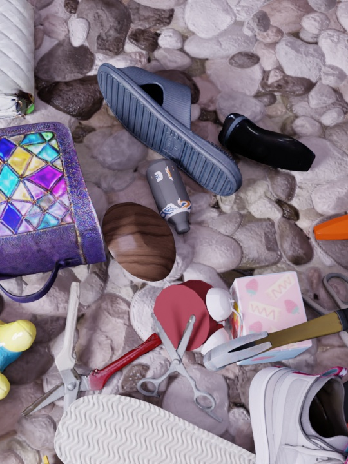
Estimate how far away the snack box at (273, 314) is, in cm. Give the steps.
Opposite edges: (261, 274), (276, 361)
Actual size across the view: about 11.1 cm
Apparent size = sqrt((276 - 261)^2 + (361 - 274)^2) = 88 px
Focal length: about 590 px
Depth = focal length * actual size / apparent size = 590 * 11.1 / 88 = 74.4 cm
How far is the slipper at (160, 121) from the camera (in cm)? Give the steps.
Opposite edges: (97, 72), (242, 176)
Actual size across the view: about 25.6 cm
Apparent size = sqrt((242 - 97)^2 + (176 - 72)^2) = 178 px
Depth = focal length * actual size / apparent size = 590 * 25.6 / 178 = 84.9 cm
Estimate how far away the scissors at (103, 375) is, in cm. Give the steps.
Opposite edges: (77, 282), (25, 415)
Actual size across the view: about 18.2 cm
Apparent size = sqrt((77 - 25)^2 + (415 - 282)^2) = 143 px
Depth = focal length * actual size / apparent size = 590 * 18.2 / 143 = 75.1 cm
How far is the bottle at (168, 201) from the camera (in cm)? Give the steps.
Opposite edges: (157, 159), (184, 233)
Actual size across the view: about 11.0 cm
Apparent size = sqrt((184 - 157)^2 + (233 - 159)^2) = 79 px
Depth = focal length * actual size / apparent size = 590 * 11.0 / 79 = 82.2 cm
